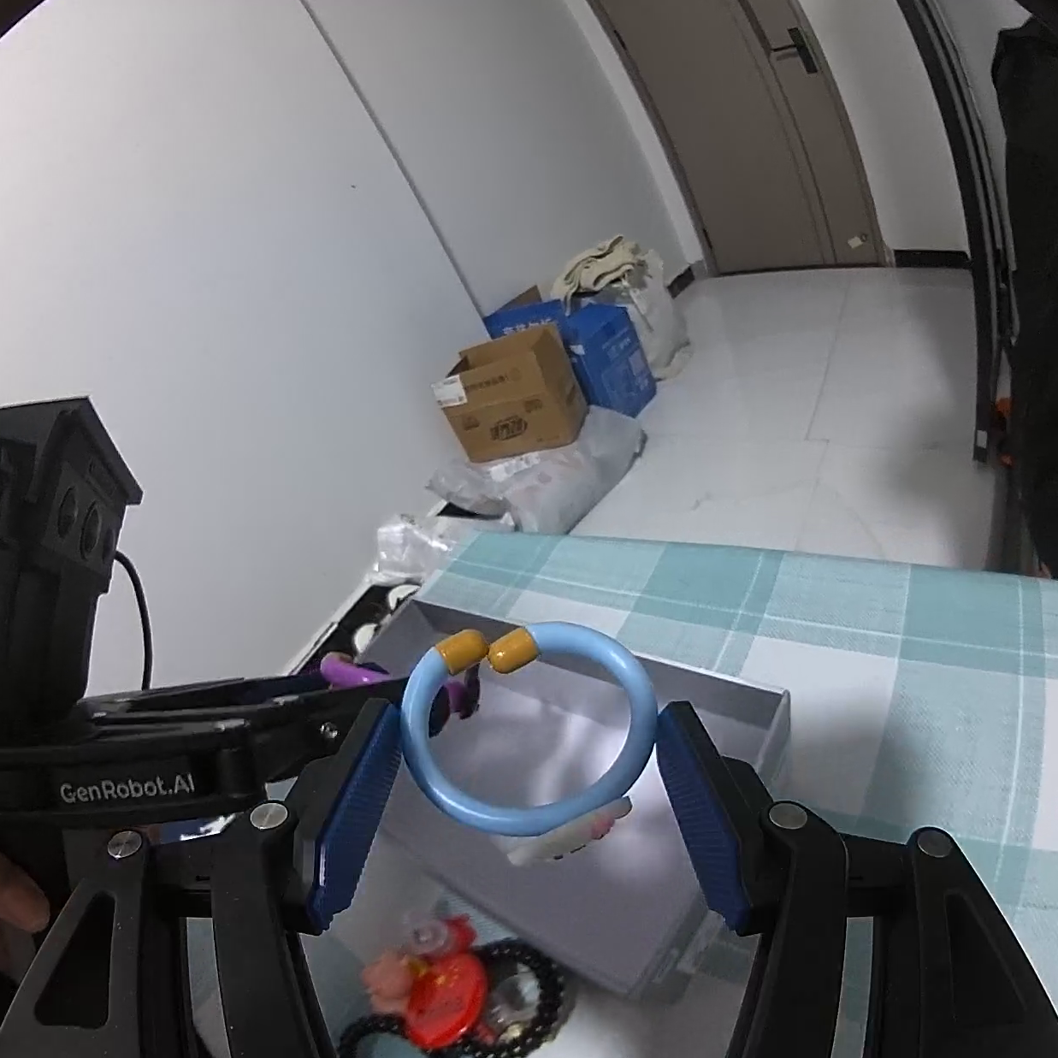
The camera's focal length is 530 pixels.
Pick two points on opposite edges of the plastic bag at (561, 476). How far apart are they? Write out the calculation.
Actual size ≈ 41.5 cm
Endpoints: (471, 512), (643, 444)
Apparent size = √((643 − 471)² + (512 − 444)²) = 185 px
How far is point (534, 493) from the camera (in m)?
1.026
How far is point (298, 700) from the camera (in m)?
0.120
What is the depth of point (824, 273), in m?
1.655
